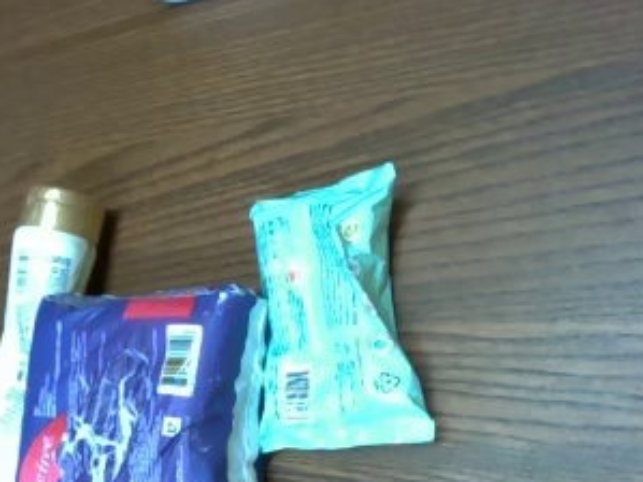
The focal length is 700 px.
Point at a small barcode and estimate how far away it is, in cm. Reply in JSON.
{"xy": [183, 334], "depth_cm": 32.2}
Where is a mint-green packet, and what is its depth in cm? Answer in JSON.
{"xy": [345, 399], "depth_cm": 31.9}
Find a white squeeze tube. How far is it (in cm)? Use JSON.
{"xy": [59, 231], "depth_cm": 39.7}
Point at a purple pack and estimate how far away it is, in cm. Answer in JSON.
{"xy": [140, 448], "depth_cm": 31.8}
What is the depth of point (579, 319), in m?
0.302
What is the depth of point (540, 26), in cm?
33.6
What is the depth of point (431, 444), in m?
0.320
